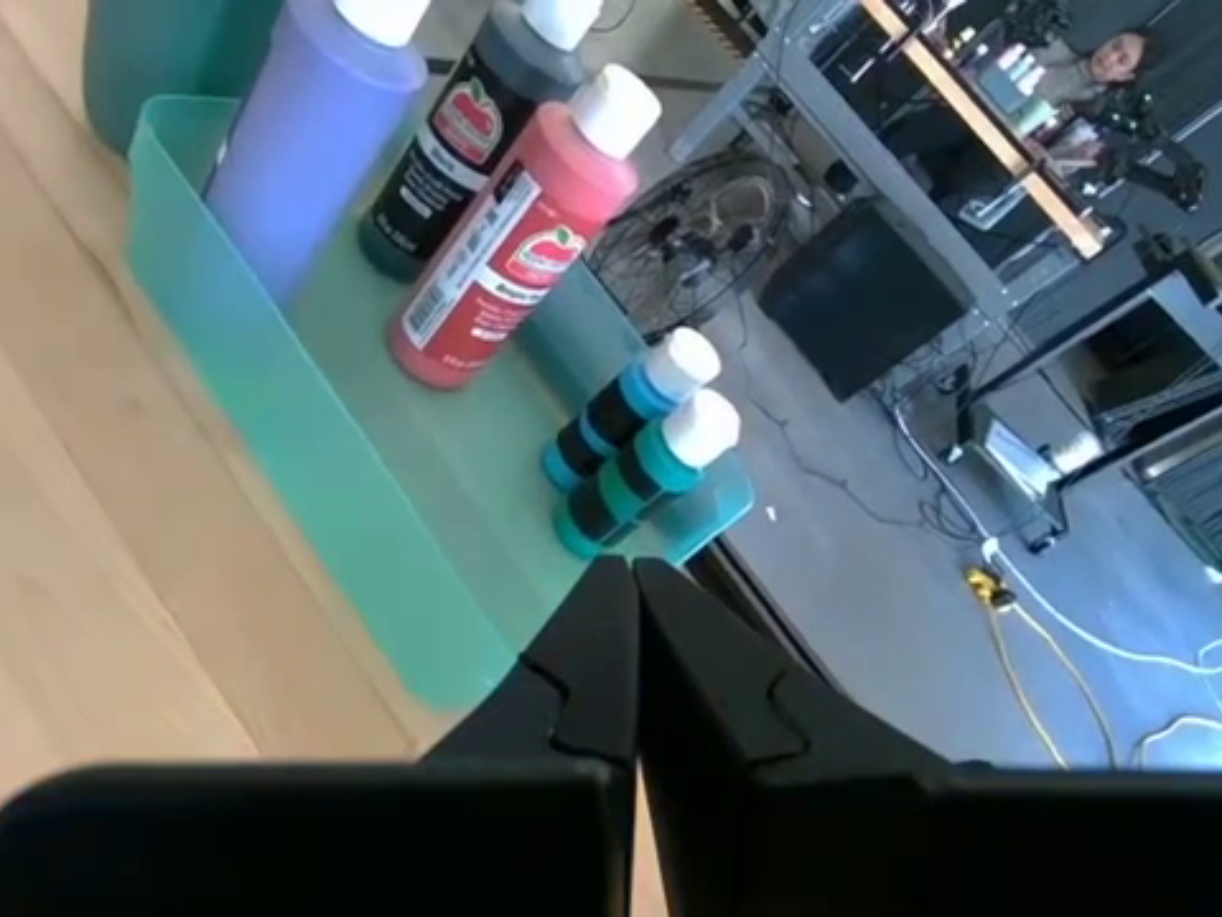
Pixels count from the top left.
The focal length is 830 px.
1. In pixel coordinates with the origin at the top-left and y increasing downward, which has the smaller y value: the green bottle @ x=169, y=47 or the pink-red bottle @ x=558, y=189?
the green bottle
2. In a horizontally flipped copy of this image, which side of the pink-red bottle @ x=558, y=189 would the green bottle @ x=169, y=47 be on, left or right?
right
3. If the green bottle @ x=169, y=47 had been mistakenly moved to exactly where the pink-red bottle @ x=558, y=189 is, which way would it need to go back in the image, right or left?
left
